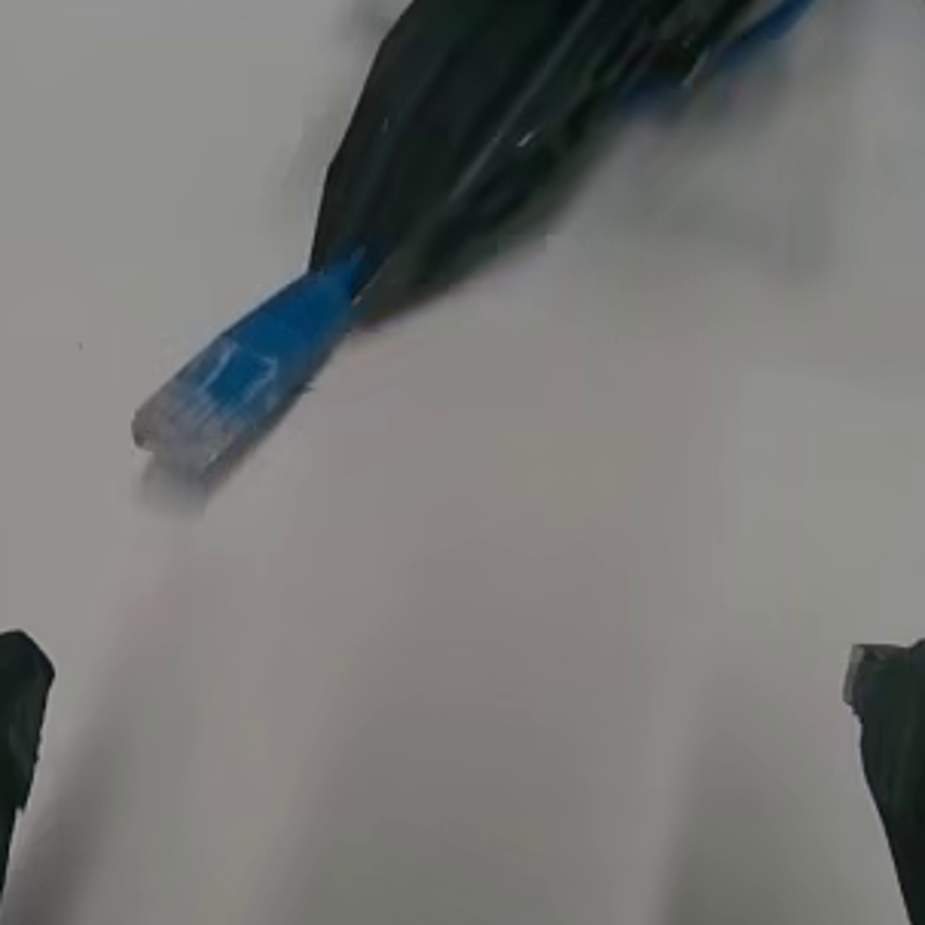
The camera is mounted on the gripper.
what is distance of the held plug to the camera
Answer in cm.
17.5

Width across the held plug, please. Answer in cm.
1.4

